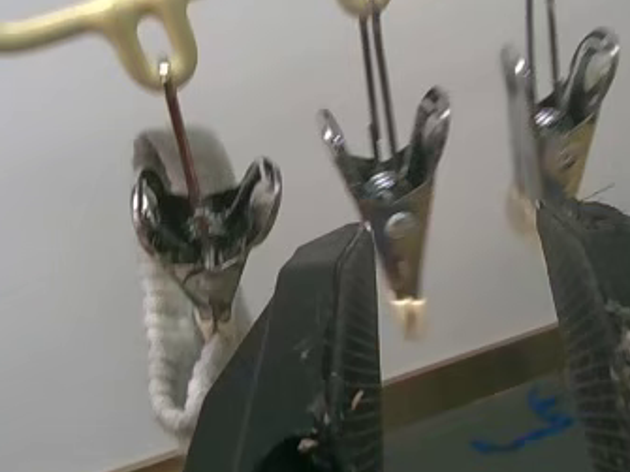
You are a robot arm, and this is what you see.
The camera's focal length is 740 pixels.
Could you tell me how far apart the point at (x=266, y=416) and the point at (x=608, y=294) really are in m?
Answer: 0.036
Between the point at (x=59, y=32) and the point at (x=232, y=395), what's the distance in m?
Answer: 0.100
Note to self: check how much farther the point at (x=358, y=267) is from the camera than the point at (x=608, y=294). I need it in m.
Answer: 0.021
How far is the point at (x=59, y=32) beyond the point at (x=266, y=416) as seen from the camera in m?
Answer: 0.078
Compare the point at (x=173, y=27) with the point at (x=232, y=395): which one is closer to the camera?
Answer: point at (x=232, y=395)
The point at (x=425, y=198) is how far from the camera in m?
Answer: 0.144
Determine the distance from the point at (x=425, y=198) to the point at (x=358, y=267). I need it in m.
Answer: 0.054
